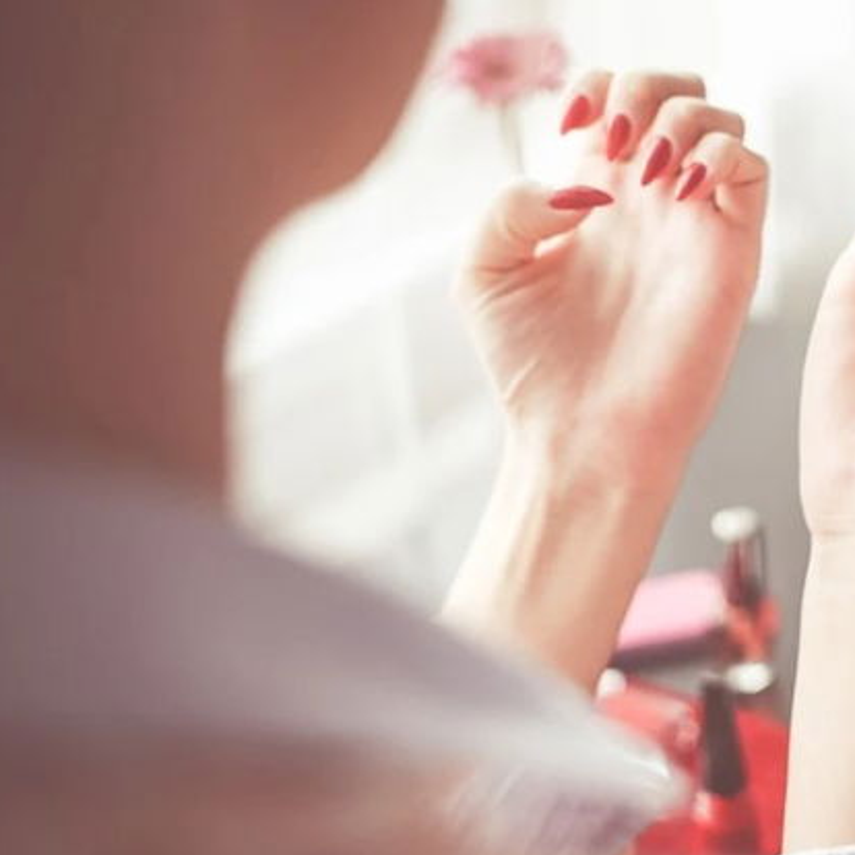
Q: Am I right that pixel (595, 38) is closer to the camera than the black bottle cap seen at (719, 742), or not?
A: No.
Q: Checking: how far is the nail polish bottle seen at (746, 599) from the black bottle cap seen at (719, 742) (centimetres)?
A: 9.9 cm.
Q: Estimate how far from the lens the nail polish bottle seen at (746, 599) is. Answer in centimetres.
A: 84.4 cm.
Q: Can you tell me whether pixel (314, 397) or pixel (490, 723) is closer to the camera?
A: Pixel (490, 723).
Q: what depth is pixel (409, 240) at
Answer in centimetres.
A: 97.3 cm.
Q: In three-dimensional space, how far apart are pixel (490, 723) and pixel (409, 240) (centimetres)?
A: 53.1 cm.
